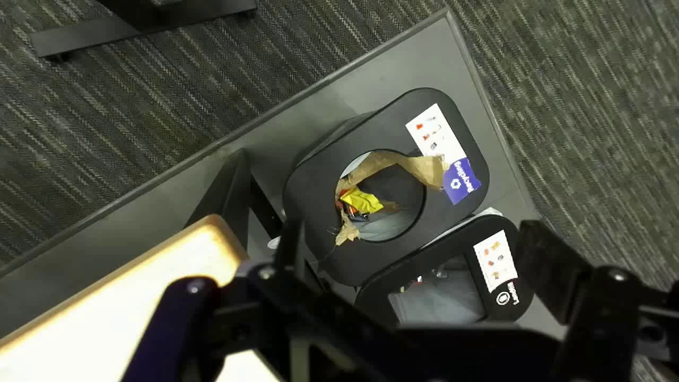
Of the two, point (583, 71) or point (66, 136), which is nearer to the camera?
point (66, 136)

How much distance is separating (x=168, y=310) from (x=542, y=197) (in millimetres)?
1717

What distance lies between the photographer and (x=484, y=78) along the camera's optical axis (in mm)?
1431

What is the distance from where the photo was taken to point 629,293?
0.107 meters

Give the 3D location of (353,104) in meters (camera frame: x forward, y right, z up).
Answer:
(1.322, 0.046, 0.295)

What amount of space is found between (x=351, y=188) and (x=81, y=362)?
70.1 centimetres

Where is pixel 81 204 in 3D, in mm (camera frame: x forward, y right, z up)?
(1200, -795, -40)

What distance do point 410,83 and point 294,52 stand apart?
41.3 centimetres

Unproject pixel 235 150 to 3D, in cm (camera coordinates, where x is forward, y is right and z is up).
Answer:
(126.0, -33.7, 13.2)

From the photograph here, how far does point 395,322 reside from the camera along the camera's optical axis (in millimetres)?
856

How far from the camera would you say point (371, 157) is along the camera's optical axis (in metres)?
0.914

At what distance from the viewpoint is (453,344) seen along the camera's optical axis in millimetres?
89

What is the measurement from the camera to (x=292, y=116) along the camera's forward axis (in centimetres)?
128.3

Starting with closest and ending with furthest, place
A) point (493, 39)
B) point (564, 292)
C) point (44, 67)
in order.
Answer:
point (564, 292), point (44, 67), point (493, 39)

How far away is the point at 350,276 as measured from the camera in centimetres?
81.9

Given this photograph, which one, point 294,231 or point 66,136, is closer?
point 294,231

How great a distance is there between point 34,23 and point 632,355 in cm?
143.2

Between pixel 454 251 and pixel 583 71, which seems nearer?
pixel 454 251

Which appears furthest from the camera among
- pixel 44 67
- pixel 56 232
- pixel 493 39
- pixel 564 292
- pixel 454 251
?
pixel 493 39

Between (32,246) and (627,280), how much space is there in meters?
1.496

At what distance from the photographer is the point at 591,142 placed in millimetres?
1579

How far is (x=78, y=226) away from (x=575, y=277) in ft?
4.582

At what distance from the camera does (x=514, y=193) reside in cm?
153.1
